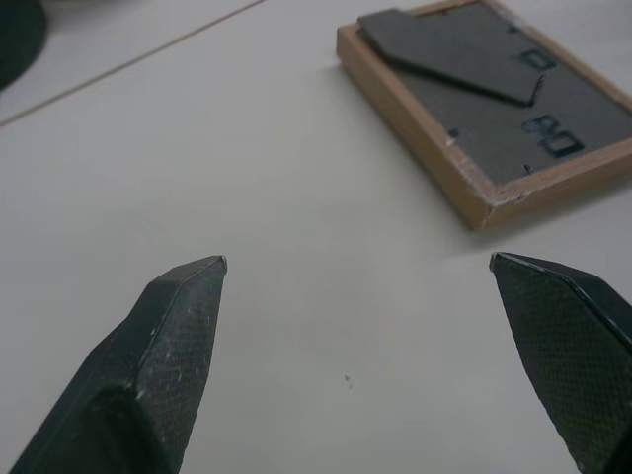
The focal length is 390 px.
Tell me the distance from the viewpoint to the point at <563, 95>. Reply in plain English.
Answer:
That's 218 millimeters.
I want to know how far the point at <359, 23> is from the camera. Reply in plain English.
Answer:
Depth: 245 millimeters.
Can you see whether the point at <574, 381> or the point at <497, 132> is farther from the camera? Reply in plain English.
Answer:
The point at <497, 132> is the more distant one.
